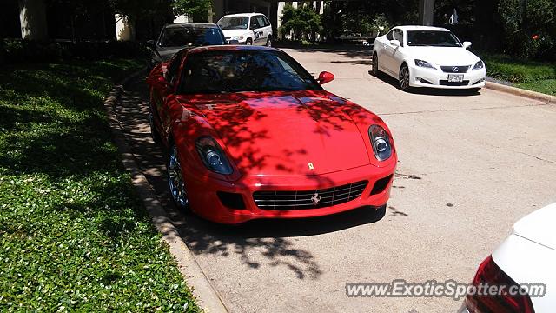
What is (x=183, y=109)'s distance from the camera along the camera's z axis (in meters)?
5.12

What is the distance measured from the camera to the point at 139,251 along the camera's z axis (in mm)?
3861

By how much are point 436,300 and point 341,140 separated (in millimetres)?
1629

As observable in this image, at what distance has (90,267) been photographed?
357 cm

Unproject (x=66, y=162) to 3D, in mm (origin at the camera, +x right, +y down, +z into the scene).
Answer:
(-2373, 63, 5699)

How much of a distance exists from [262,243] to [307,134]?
3.45 feet

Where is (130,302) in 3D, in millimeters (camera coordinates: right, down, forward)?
(-927, 916, 3199)

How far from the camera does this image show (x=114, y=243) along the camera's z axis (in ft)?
13.0

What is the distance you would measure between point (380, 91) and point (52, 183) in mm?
9158

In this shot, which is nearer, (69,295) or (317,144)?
(69,295)

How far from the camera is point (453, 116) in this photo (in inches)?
382

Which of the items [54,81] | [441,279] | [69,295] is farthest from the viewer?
[54,81]

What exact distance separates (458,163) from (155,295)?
4.76 meters

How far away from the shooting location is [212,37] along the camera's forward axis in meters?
13.0

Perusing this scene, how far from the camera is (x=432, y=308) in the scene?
3461 mm

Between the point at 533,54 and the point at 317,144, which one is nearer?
the point at 317,144

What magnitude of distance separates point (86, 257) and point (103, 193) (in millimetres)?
1323

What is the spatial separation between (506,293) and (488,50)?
21038mm

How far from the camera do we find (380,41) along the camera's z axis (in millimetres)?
14820

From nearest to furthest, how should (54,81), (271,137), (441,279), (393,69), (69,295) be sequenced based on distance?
(69,295)
(441,279)
(271,137)
(54,81)
(393,69)

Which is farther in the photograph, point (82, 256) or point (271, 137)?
point (271, 137)

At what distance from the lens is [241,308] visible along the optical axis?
3449 mm

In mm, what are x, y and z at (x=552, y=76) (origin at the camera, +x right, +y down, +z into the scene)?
(7463, -2157, 13789)
